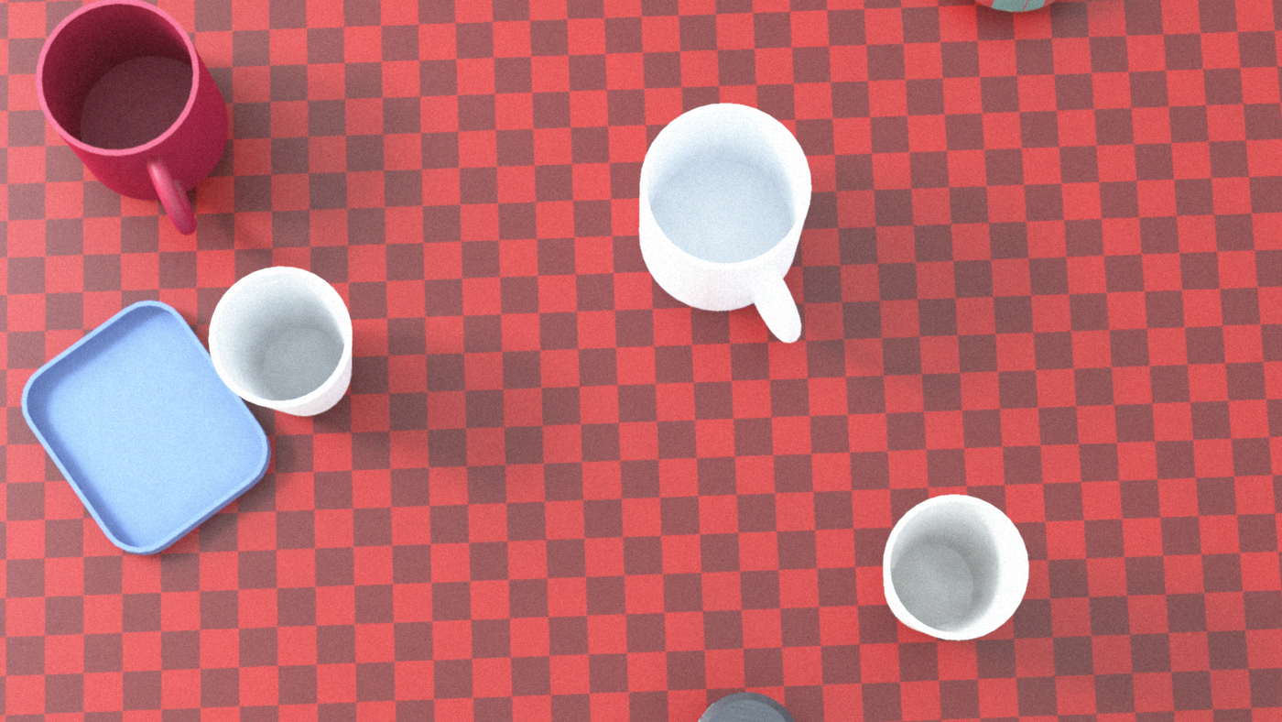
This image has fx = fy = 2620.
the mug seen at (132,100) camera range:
147 centimetres
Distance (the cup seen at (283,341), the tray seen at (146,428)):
9 centimetres
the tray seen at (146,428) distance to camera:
144 centimetres
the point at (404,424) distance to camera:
144 centimetres
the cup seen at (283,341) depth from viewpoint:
144 centimetres
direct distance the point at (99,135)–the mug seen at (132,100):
3 centimetres
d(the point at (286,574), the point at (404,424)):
10 centimetres
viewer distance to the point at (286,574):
142 centimetres
